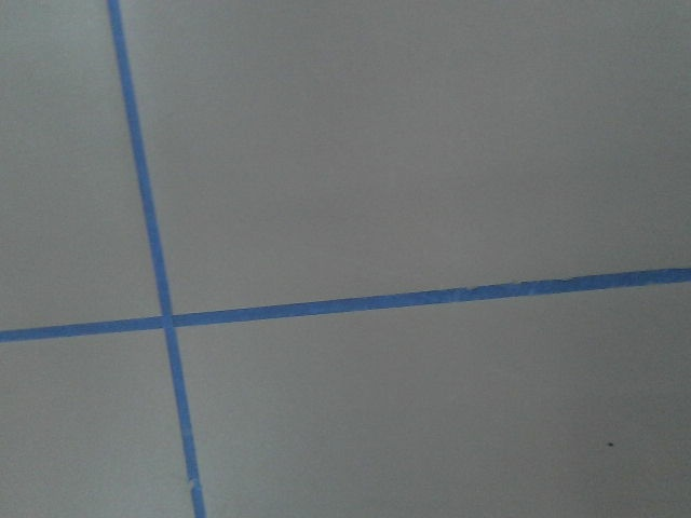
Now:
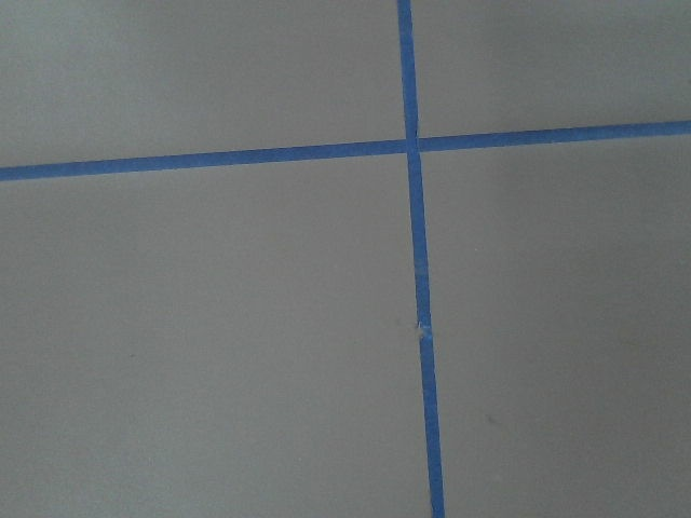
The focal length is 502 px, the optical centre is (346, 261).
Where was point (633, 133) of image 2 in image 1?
[366, 305]
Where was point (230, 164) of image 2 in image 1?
[26, 339]
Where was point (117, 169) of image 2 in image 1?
out of view
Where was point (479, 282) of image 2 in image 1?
[236, 443]
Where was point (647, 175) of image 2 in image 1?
[382, 346]
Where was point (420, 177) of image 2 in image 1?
[178, 349]
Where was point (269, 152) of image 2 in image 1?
[54, 328]
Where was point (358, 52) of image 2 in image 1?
[116, 238]
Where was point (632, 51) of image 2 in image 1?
[361, 224]
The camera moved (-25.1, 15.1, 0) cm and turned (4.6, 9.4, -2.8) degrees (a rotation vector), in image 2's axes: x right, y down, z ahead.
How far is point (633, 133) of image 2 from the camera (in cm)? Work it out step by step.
Match in image 1: (366, 305)
Lens distortion: small
Without the rotation = (366, 305) rotated by (-4.6, -9.4, 2.8) degrees = (280, 345)
Disparity in x = 280 − 633 = -353 px
Pixels from centre = 280 − 346 = -66 px
Depth = (focal length × move right − pixels from centre × move ahead) / disparity = (502 × (-25.1) − (-66) × 0) / (-353) = (-12600.2 − 0) / (-353) = -12600.2 / (-353) = 35.7 cm
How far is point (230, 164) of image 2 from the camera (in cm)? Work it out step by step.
Match in image 1: (26, 339)
Lens distortion: small
Without the rotation = (26, 339) rotated by (-4.6, -9.4, 2.8) degrees = (-117, 374)
Disparity in x = -117 − 230 = -347 px
Pixels from centre = -117 − 346 = -463 px
Depth = (focal length × move right − pixels from centre × move ahead) / disparity = (502 × (-25.1) − (-463) × 0) / (-347) = (-12600.2 − 0) / (-347) = -12600.2 / (-347) = 36.3 cm
